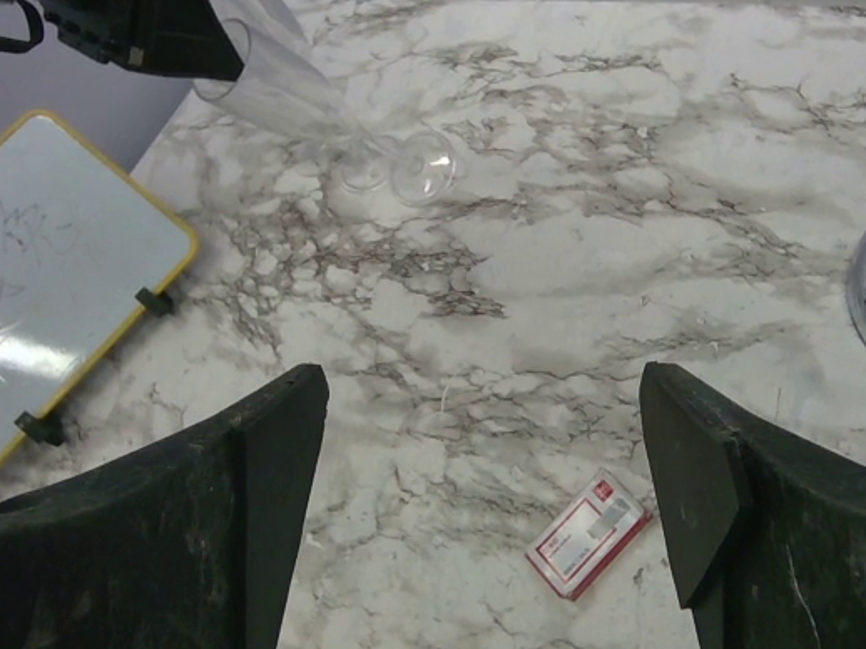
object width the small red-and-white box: 4 cm.
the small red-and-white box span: 7 cm.
